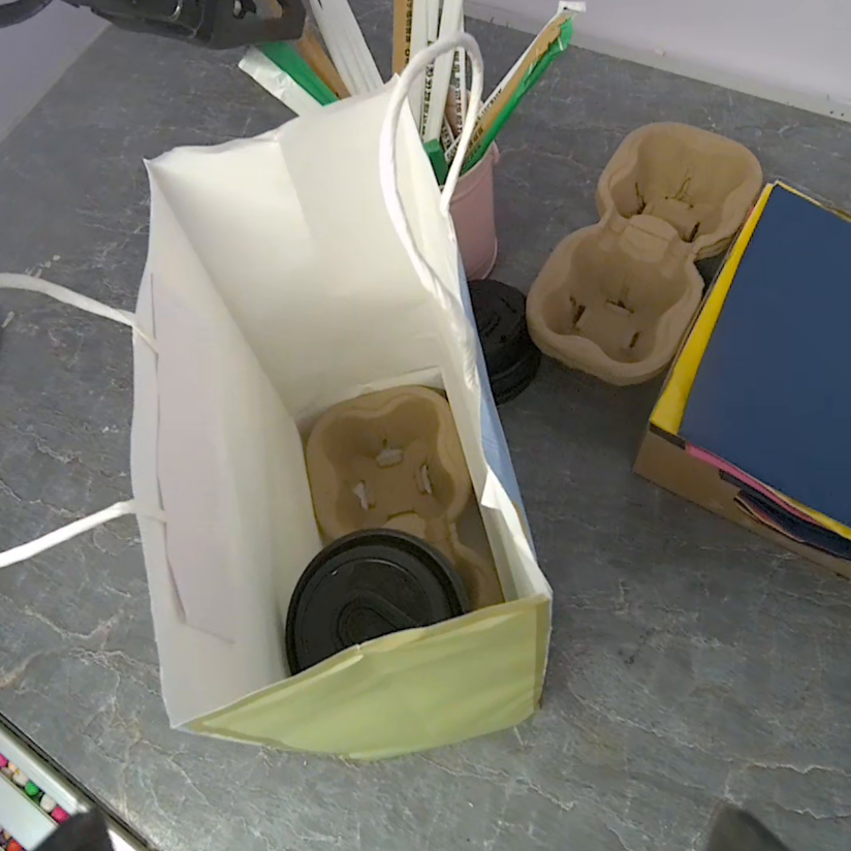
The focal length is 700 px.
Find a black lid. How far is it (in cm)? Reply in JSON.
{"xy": [377, 585], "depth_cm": 31.6}
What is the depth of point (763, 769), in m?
0.40
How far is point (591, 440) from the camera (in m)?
0.50
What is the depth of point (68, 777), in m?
0.46
